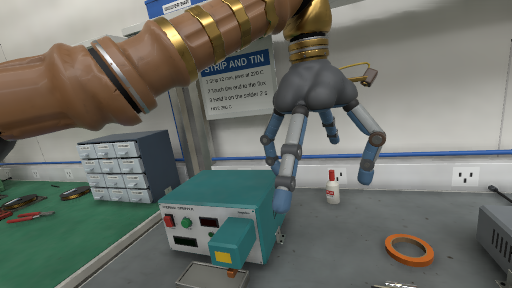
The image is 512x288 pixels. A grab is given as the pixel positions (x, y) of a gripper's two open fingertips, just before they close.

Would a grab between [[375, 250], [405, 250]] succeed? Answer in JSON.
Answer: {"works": true}

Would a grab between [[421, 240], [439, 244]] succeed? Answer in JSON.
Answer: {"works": false, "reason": "misses"}

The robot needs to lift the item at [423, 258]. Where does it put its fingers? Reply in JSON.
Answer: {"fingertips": [[379, 243], [399, 248]]}

